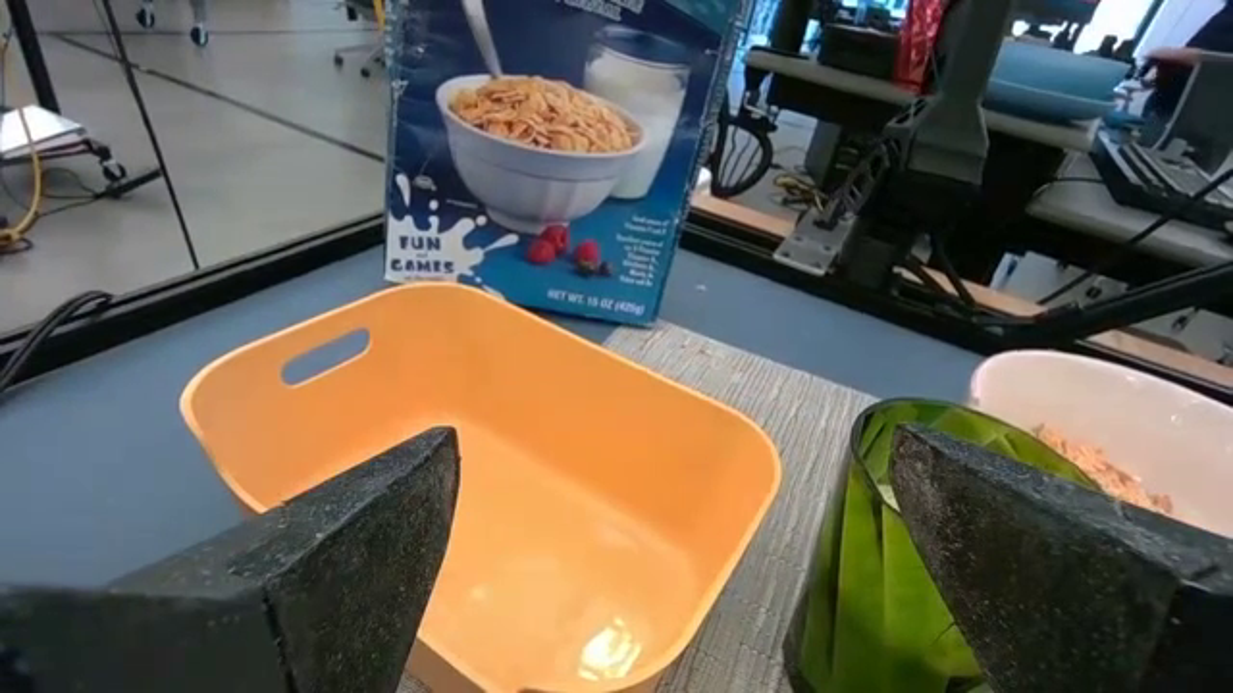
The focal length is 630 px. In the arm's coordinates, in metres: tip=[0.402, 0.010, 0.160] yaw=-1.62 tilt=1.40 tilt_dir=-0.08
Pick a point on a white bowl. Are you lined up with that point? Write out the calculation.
White bowl: at (1099, 414)
Spot straight below the gripper: below the picture
Error right in the picture: about 0.279 m
Error up in the picture: about 0.200 m
Picture right, in the arm's axes = (cos(yaw), sin(yaw)) = (cos(-1.62), sin(-1.62)) = (-0.049, -0.999)
Picture up, in the arm's axes = (-sin(yaw), cos(yaw)) = (0.999, -0.049)
Move = error right * picture right + error up * picture up = 0.279 * (-0.049, -0.999) + 0.200 * (0.999, -0.049) = (0.186, -0.289) m
Goal = tip + move = (0.402, 0.010) + (0.186, -0.289) = (0.588, -0.279) m
Distance to move = sqrt(0.186^2 + (-0.289)^2) = 0.344 m
Lined up (within 0.02 m)? 0.344 >= 0.02, so no
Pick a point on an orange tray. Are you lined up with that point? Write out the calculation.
Orange tray: at (484, 484)
Spot straight below the gripper: below the picture
Error right in the picture: about -0.049 m
Error up in the picture: about 0.147 m
Picture right, in the arm's axes = (cos(yaw), sin(yaw)) = (cos(-1.62), sin(-1.62)) = (-0.049, -0.999)
Picture up, in the arm's axes = (-sin(yaw), cos(yaw)) = (0.999, -0.049)
Move = error right * picture right + error up * picture up = -0.049 * (-0.049, -0.999) + 0.147 * (0.999, -0.049) = (0.149, 0.042) m
Goal = tip + move = (0.402, 0.010) + (0.149, 0.042) = (0.551, 0.052) m
Distance to move = sqrt(0.149^2 + 0.042^2) = 0.155 m
Lined up (within 0.02 m)? 0.155 >= 0.02, so no
